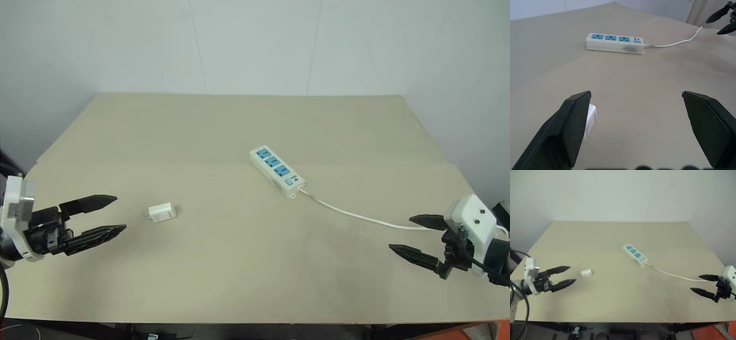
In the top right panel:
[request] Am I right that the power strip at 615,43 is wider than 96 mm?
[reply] No.
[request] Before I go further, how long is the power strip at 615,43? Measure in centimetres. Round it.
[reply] About 17 cm.
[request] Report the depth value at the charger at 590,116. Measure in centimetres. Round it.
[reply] About 20 cm.
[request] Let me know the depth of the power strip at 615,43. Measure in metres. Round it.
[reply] 0.40 m.
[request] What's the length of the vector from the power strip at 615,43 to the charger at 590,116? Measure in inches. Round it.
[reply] I get 10 in.
